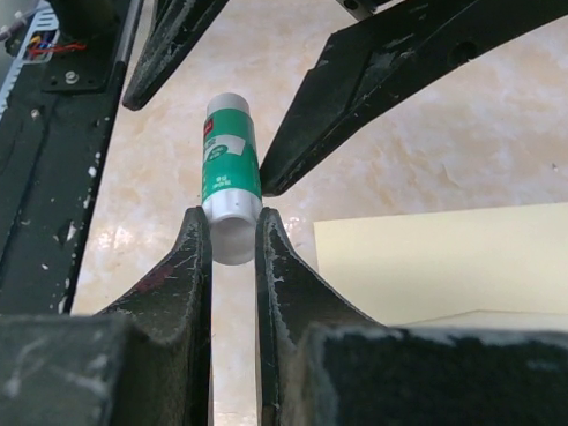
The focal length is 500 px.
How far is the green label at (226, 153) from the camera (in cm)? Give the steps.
Physical size: about 1.7 cm
Opposite edges: (203, 155), (254, 152)
Size in the image = sqrt((254 - 203)^2 + (155 - 152)^2) = 51 px
Distance = focal length * physical size / size in the image = 500 * 1.7 / 51 = 16.7 cm
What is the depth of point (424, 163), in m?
0.435
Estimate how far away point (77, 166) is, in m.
0.465
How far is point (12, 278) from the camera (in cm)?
40.3
